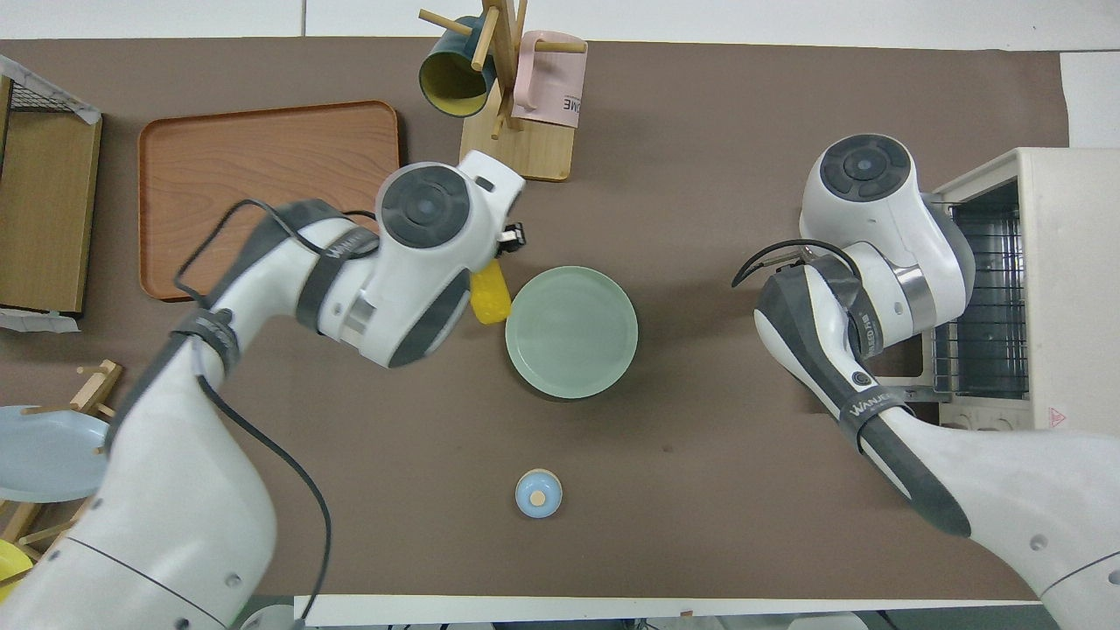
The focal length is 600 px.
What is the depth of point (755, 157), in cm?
87.7
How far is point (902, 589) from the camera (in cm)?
81.8
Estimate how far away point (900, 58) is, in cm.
88.5
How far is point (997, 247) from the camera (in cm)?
83.4
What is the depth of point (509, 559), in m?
0.819
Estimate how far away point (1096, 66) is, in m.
0.887
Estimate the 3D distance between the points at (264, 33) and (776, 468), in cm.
97.2
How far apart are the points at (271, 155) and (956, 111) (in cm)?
100.4
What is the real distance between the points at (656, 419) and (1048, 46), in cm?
80.4
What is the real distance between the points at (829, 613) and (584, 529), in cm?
40.5
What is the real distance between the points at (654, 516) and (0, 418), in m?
0.843
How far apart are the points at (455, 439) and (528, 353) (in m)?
0.158
